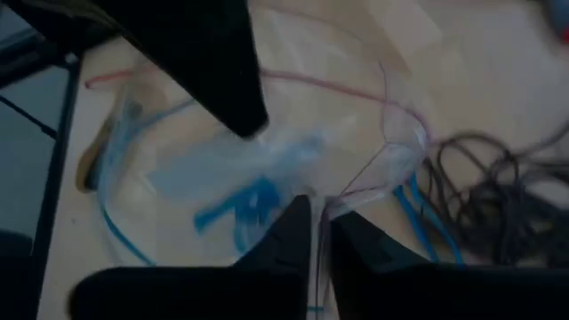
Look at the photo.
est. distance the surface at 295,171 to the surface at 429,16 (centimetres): 20.4
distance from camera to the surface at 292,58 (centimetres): 30.5
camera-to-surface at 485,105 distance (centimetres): 22.5
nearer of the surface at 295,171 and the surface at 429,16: surface at 295,171
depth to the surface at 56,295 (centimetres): 25.1
